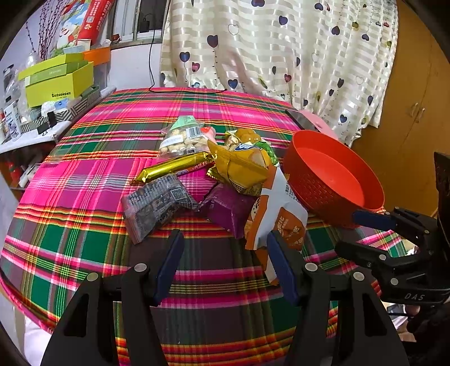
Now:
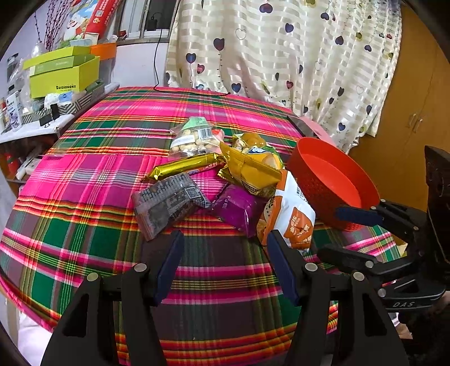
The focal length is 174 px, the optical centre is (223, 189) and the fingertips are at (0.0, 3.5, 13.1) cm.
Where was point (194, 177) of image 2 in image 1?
[183, 178]
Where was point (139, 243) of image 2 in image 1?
[127, 247]
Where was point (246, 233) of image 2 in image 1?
[234, 234]
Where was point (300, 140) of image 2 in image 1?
[295, 133]
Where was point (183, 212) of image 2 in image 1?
[169, 215]
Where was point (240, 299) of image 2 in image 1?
[229, 304]
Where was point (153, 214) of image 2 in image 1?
[140, 217]
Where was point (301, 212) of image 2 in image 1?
[289, 213]
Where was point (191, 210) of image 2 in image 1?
[178, 212]
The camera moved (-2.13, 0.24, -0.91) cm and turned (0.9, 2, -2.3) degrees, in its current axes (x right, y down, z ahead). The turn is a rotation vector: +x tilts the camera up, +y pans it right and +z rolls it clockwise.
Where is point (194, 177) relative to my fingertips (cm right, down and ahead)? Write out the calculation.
In image 1: (183, 178)
Lens distortion: small
With the camera's turn undone = (183, 178) rotated by (-0.9, -2, 2.3) degrees = (177, 179)
Disparity in x = 177 − 194 = -17 px
Pixels from centre = 177 − 223 = -46 px
Depth = (focal length × move right − pixels from centre × move ahead) ÷ disparity = (174 × (-2.13) − (-46) × (-0.91)) ÷ (-17) = (-370.62 − 41.86) ÷ (-17) = -412.48 ÷ (-17) = 24.3 cm
Right of the camera ≈ -4.2 cm
Down from the camera ≈ -1.6 cm
Offset = (right, down, depth) − fingertips = (-4.2, -1.6, 24.3) − (0.0, 3.5, 13.1) = (-4.2, -5.1, 11.2) cm
Between the fingers? no
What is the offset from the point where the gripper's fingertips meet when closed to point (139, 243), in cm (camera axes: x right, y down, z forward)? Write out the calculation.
In image 1: (127, 247)
Lens distortion: too large to triangulate
Estimated depth ≈ 16.1 cm
Right of the camera ≈ -9.0 cm
Down from the camera ≈ 5.8 cm
Offset = (right, down, depth) − fingertips = (-9.0, 5.8, 16.1) − (0.0, 3.5, 13.1) = (-9.0, 2.3, 3.0) cm
Between the fingers? no
